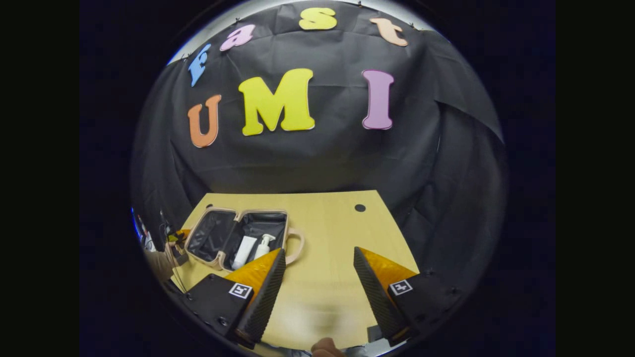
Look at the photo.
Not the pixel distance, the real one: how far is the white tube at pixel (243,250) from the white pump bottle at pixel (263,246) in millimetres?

81 mm

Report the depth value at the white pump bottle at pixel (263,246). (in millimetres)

518 mm

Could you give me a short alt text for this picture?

A fisheye view of a gripper over a pale wooden table with an open case, in front of a black cloth decorated with colourful letters.

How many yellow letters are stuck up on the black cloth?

There are two yellow letters on the cloth.

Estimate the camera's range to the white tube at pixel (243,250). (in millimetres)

511 mm

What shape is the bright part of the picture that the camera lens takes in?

Round, like a circle

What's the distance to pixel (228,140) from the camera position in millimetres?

699 mm

